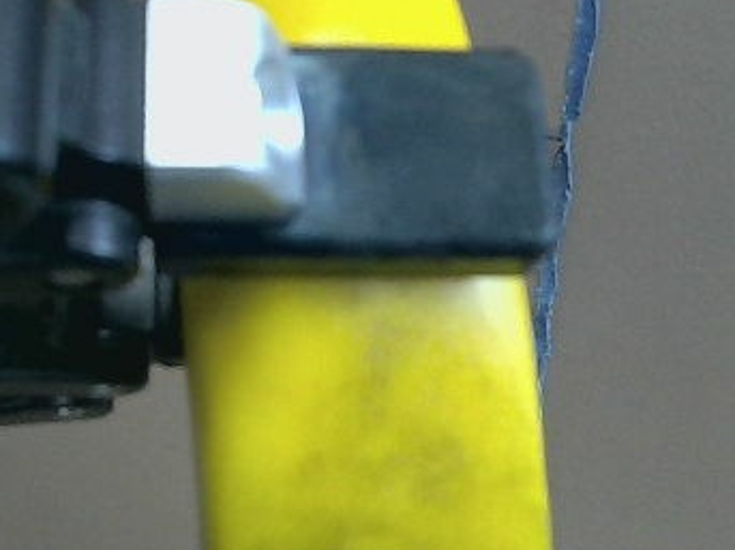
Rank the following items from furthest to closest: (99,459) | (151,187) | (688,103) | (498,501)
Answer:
(99,459)
(688,103)
(498,501)
(151,187)

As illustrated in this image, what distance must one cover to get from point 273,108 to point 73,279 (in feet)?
0.07

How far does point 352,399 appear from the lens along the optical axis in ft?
0.31

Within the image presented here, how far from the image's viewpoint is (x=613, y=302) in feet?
1.15

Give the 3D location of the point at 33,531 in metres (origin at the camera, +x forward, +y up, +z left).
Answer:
(0.421, -0.111, 0.144)

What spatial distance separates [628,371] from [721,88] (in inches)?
3.90

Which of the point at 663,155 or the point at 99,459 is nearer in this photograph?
the point at 663,155

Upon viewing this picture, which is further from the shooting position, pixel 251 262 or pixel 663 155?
pixel 663 155

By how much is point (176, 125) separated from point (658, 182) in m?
0.29

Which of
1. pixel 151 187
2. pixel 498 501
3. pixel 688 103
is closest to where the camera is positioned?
pixel 151 187

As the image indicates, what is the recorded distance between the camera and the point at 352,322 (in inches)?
3.74

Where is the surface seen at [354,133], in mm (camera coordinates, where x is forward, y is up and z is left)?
(88, 13, 1)

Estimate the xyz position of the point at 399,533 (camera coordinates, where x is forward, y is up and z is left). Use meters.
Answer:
(0.096, -0.024, -0.003)

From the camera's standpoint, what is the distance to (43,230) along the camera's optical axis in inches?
2.99

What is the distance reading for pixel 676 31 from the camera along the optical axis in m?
0.35

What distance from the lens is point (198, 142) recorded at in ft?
0.25

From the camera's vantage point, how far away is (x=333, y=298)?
94mm

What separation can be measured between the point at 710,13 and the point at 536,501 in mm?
284

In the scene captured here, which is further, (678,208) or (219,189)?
(678,208)

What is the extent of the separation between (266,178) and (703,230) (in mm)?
287

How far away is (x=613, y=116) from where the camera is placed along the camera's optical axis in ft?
1.15

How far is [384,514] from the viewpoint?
0.314 feet

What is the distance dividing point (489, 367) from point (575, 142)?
27.0cm
